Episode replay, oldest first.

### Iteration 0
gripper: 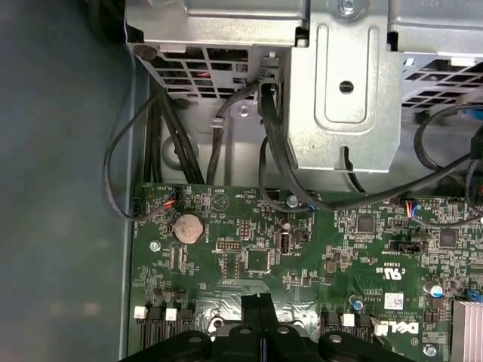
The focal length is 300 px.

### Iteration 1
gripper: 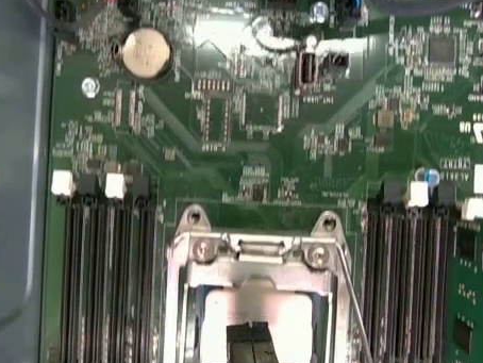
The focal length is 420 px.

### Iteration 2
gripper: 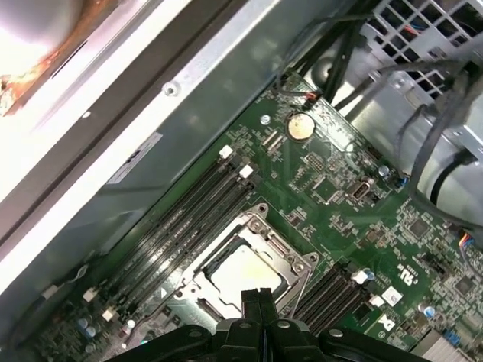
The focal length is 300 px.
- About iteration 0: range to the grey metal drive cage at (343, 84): 0.129 m
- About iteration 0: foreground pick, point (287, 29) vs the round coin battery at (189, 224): point (287, 29)
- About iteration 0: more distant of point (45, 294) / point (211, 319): point (211, 319)
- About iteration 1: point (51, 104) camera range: 0.174 m
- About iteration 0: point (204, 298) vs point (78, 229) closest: point (78, 229)
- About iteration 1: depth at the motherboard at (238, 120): 0.176 m
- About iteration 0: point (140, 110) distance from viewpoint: 0.189 m
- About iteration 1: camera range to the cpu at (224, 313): 0.169 m
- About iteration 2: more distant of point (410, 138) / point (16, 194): point (410, 138)
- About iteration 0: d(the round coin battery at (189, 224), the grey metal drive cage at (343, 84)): 0.130 m
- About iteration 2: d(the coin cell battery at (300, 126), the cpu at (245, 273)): 0.120 m
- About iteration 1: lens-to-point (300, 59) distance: 0.163 m
